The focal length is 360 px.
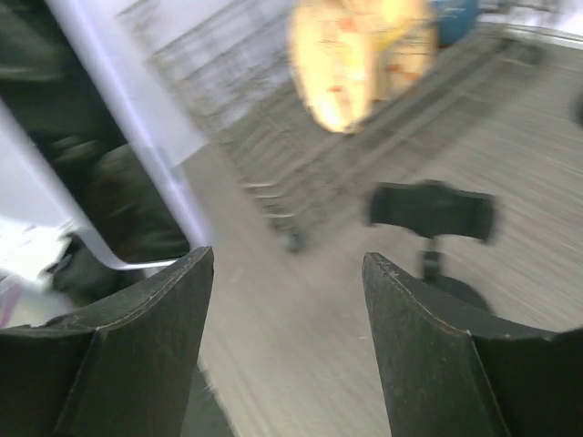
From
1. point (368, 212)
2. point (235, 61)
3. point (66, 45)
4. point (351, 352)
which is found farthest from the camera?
point (235, 61)

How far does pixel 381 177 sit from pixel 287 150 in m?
0.173

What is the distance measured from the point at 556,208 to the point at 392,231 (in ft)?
0.604

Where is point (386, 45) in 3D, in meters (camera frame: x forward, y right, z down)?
(0.519, 0.137, -0.254)

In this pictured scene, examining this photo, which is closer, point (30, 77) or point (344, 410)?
point (30, 77)

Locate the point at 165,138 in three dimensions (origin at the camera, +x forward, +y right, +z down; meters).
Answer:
(0.740, -0.265, -0.165)

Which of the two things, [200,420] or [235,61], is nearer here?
[200,420]

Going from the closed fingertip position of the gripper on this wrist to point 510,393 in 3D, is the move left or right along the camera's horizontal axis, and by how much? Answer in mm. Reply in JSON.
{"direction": "right", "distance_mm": 37}

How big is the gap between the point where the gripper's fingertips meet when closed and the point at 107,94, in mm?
105

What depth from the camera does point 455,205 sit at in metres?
0.214

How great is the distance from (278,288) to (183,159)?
44.5cm

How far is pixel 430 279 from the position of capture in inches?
10.40

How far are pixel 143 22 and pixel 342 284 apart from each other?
1.808 ft

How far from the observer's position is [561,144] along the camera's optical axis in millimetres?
446

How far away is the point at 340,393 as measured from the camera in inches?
14.60

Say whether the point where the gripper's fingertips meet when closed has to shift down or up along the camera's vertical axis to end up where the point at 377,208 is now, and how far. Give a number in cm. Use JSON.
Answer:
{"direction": "up", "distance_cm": 2.4}

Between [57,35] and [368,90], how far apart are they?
37.5cm

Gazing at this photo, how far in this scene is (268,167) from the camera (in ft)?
1.982

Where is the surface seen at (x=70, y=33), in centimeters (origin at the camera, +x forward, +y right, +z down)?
(13.8, -8.7, -7.2)

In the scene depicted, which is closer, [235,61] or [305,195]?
[305,195]

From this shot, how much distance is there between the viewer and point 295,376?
39.7 cm

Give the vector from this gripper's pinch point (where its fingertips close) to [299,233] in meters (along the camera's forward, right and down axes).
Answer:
(0.345, 0.012, 0.003)

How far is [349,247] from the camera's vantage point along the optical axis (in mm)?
469

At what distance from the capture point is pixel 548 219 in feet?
1.306

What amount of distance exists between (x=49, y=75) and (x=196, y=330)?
124 mm

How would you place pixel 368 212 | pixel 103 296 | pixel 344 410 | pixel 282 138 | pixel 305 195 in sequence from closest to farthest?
1. pixel 368 212
2. pixel 344 410
3. pixel 103 296
4. pixel 305 195
5. pixel 282 138

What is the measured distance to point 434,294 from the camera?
3.83 inches
